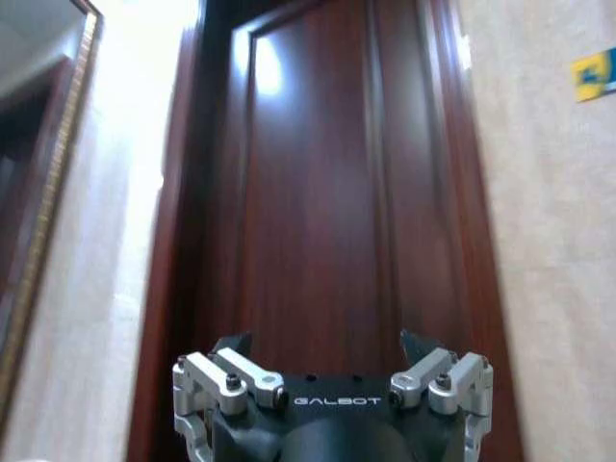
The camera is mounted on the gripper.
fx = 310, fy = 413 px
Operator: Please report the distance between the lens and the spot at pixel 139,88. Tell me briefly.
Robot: 1.055m, roughly.
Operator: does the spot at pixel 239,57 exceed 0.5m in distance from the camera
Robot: yes
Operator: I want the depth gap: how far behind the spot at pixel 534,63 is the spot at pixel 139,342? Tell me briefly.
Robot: 0.134m.
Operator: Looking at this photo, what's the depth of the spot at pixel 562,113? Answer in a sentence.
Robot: It's about 0.554m away.
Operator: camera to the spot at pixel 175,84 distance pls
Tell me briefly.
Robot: Maybe 0.936m.
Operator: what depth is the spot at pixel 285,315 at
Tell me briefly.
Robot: About 0.753m from the camera.
